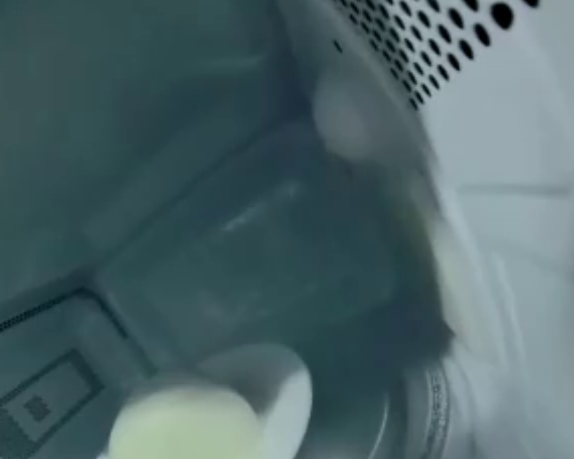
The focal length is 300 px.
Looking through the camera, pixel x=158, y=335 is about 30.4 centimetres away.
From where the picture was taken, pixel x=131, y=353 is about 29.7 centimetres away.
Looking through the camera, pixel x=359, y=208 is about 26.8 centimetres away.
Ranking pixel x=349, y=151 and pixel x=91, y=250 by depth, the farther comes out as pixel x=91, y=250.
In the real scene, pixel x=349, y=151 and pixel x=246, y=250 are separated by 17.9 centimetres, point to point.
The distance between the camera and pixel x=170, y=230 comes out to 29.2 centimetres.
The distance of pixel x=170, y=230 from pixel x=131, y=353 is about 15.0 centimetres.
